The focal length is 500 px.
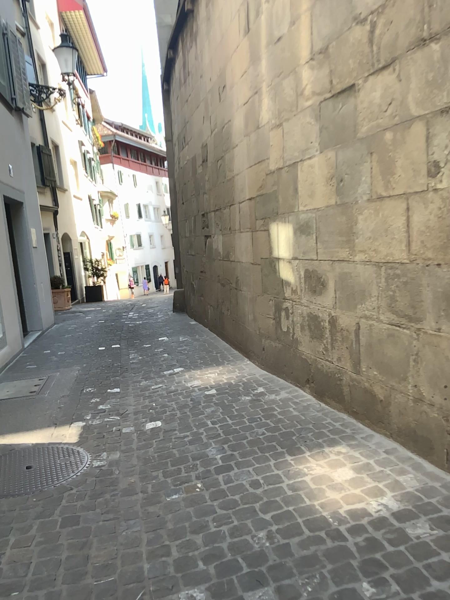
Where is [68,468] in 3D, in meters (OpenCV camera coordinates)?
(-0.94, 1.01, 2.96)

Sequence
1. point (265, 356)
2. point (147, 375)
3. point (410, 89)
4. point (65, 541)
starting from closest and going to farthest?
point (65, 541) < point (410, 89) < point (265, 356) < point (147, 375)

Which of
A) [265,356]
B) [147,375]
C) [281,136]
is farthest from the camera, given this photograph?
[147,375]

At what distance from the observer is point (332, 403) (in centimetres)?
343

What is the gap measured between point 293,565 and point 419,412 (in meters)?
1.10

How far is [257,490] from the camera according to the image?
2.48 m

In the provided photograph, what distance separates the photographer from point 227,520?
2.26m

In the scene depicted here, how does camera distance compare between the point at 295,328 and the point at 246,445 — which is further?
the point at 295,328

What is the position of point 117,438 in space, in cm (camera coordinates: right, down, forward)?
(-73, 94, 337)

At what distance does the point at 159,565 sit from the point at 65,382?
3129 mm

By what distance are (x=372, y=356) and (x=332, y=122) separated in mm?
1464

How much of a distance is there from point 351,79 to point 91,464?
8.97ft

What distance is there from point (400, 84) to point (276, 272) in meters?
1.89

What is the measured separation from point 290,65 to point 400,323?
208 centimetres

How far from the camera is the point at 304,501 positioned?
2.32 m

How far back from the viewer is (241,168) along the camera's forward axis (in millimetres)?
4734

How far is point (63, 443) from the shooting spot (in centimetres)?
336

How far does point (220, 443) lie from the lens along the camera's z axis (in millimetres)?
3086

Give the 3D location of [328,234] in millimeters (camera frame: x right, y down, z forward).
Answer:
(675, -422, 3303)

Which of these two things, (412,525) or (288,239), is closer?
(412,525)

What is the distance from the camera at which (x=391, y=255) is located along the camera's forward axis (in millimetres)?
2699

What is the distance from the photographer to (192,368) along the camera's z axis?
4.95 m

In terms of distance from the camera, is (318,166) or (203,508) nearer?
(203,508)
